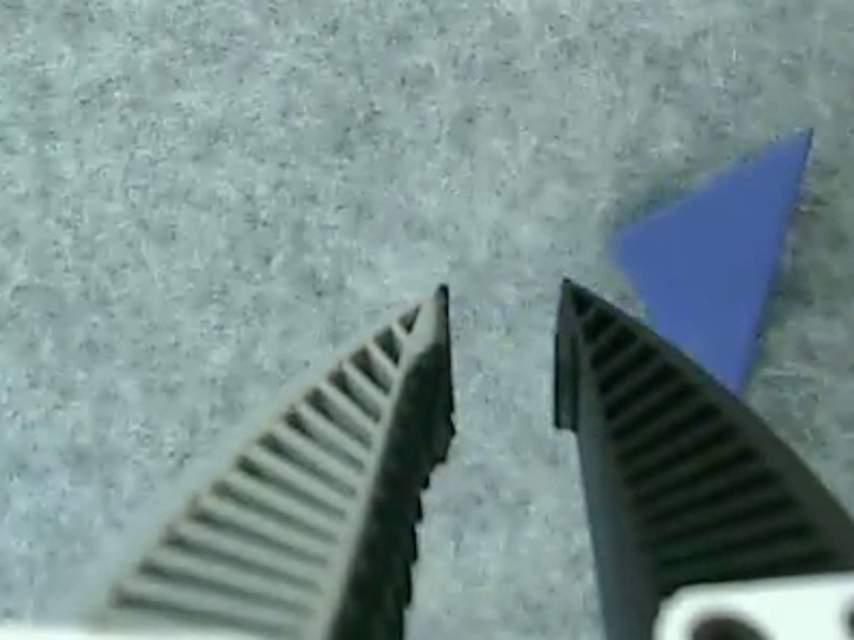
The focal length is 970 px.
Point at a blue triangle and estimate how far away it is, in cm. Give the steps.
Position in the image: (699, 261)
Endpoints: (635, 223), (778, 264)
Span in pixels = √((778 − 635)² + (264 − 223)²) = 149 px
Real span ≈ 3.0 cm
Distance = focal length × real span ÷ span in pixels = 970 × 3.0 ÷ 149 = 19.5 cm
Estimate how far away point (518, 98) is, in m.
0.213
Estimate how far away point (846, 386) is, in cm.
20.5
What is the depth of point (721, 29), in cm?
21.7
